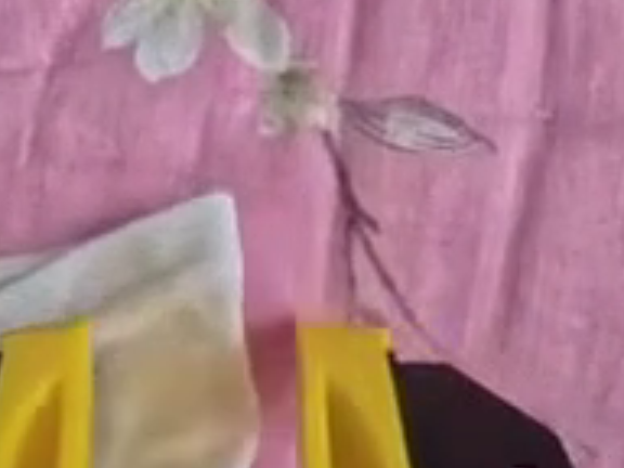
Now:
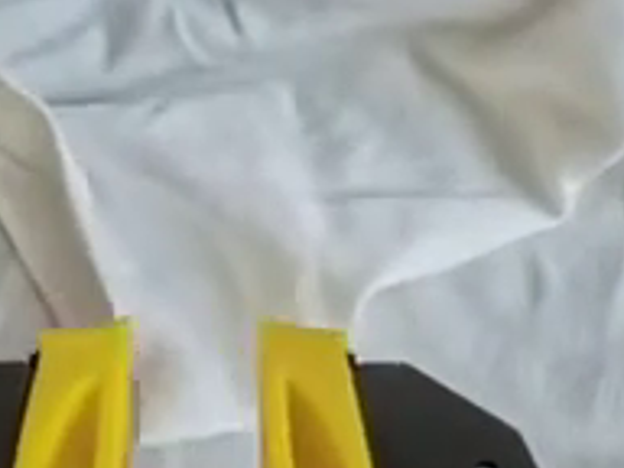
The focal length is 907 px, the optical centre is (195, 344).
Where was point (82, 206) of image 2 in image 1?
out of view
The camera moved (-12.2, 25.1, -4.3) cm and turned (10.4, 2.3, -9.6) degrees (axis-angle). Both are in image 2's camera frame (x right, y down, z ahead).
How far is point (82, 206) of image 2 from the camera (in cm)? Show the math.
Match in image 1: out of view, so can't triangulate
Depth by eye ≈ 21.2 cm
